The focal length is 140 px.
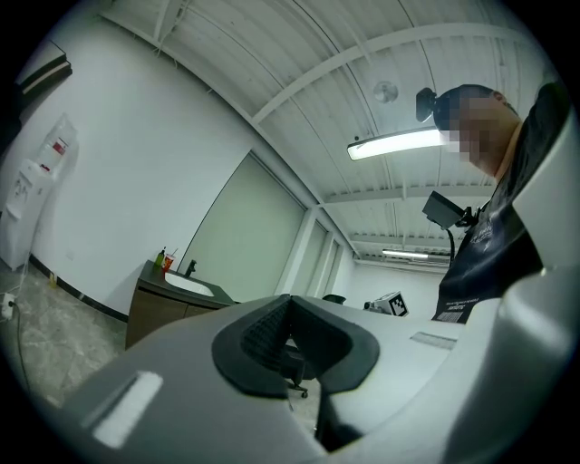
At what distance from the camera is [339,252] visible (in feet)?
11.583

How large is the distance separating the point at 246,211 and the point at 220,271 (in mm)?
822

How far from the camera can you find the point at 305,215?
260.1 centimetres

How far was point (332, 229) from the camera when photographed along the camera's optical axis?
10.174 feet

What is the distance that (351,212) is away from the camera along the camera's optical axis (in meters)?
2.612

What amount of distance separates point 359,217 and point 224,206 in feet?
8.225

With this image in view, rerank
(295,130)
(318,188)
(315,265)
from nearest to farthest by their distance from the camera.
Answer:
(295,130)
(318,188)
(315,265)

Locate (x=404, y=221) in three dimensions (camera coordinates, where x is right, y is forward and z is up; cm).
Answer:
(223.6, 211.8, 14.7)

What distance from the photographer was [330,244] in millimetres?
3090

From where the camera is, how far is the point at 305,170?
2069 mm

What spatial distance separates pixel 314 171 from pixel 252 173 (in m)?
0.974

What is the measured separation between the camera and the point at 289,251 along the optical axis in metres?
2.381

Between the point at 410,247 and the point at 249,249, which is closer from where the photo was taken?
the point at 249,249

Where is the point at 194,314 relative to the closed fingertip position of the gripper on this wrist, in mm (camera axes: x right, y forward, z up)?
(-657, 659, -546)

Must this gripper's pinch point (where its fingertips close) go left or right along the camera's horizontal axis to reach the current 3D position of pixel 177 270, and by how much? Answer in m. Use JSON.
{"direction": "left", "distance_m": 1.103}

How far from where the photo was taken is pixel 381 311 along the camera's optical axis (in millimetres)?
255

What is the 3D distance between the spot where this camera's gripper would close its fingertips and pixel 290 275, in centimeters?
222.2

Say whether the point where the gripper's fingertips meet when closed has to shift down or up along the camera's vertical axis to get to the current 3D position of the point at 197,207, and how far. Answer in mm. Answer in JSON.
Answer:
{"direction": "up", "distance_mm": 275}

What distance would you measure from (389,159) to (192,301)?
7.879 ft

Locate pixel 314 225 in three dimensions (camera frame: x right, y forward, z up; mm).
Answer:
(607, 2879, 89)

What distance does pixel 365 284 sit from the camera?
3.461 m

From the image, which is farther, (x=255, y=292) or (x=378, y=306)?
(x=255, y=292)

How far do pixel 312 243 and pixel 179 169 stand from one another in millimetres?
2522

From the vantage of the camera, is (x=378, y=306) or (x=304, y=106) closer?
(x=378, y=306)

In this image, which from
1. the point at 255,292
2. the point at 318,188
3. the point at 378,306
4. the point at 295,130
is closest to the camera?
the point at 378,306

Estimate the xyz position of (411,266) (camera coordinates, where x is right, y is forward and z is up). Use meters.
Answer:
(3.186, 2.696, -0.956)

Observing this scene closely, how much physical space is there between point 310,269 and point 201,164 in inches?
104.25
